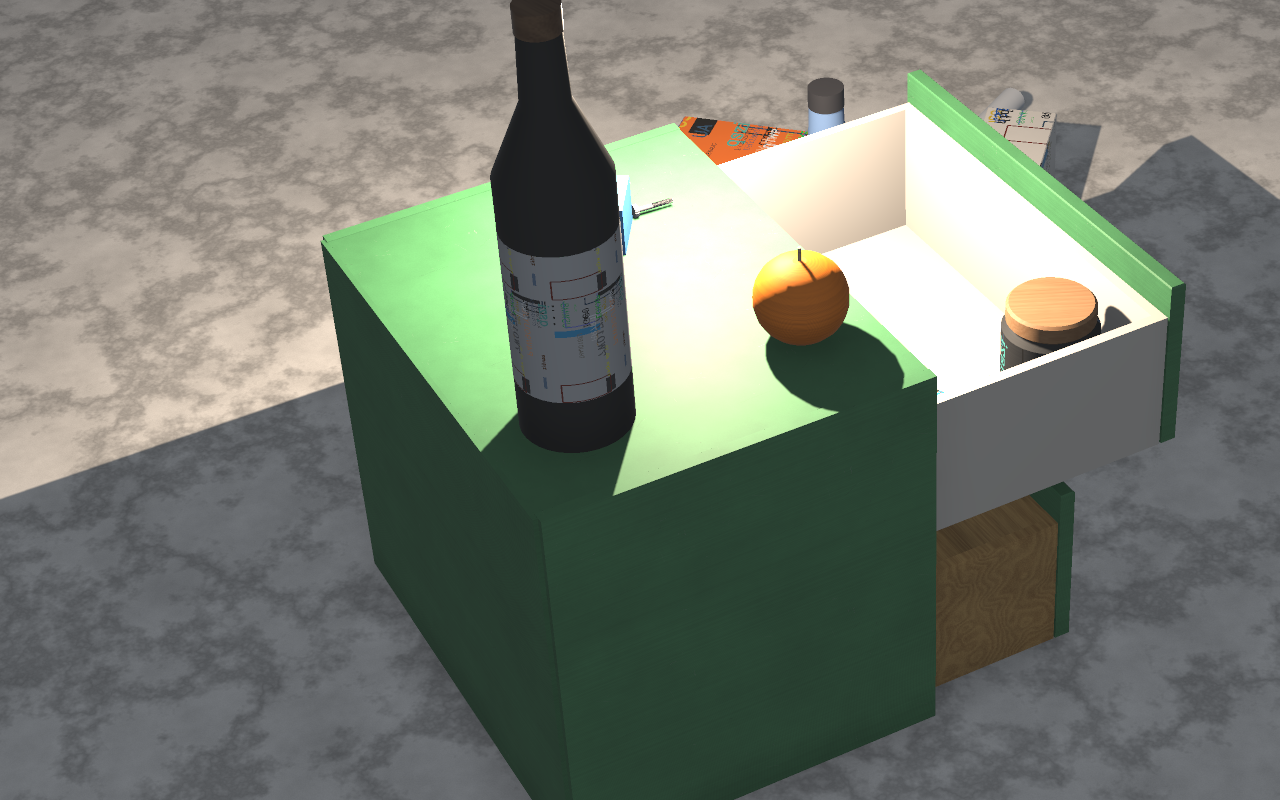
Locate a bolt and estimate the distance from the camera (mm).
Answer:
[649, 206], 1866 mm

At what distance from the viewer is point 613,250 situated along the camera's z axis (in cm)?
158.6

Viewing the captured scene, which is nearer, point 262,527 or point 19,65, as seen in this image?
point 262,527

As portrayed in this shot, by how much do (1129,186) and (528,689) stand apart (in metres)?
0.932

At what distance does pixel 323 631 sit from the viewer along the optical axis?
6.542ft

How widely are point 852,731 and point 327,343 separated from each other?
0.680 metres

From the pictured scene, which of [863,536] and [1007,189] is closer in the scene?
[863,536]

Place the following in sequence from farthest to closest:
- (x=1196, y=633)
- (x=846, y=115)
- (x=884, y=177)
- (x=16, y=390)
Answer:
(x=846, y=115), (x=16, y=390), (x=884, y=177), (x=1196, y=633)

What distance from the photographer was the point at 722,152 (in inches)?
91.69

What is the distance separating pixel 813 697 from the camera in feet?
5.928

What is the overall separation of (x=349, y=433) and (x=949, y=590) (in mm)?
589

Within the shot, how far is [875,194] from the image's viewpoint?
2.064 m

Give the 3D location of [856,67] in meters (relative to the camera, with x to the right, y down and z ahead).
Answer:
(0.217, -0.333, 2.613)

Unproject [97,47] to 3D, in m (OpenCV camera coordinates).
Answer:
(-0.571, -0.371, 2.748)

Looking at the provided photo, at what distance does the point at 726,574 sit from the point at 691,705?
107mm

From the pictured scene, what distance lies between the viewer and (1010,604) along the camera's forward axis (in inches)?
73.93

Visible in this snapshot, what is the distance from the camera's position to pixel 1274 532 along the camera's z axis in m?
2.013

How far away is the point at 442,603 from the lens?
189.1 cm
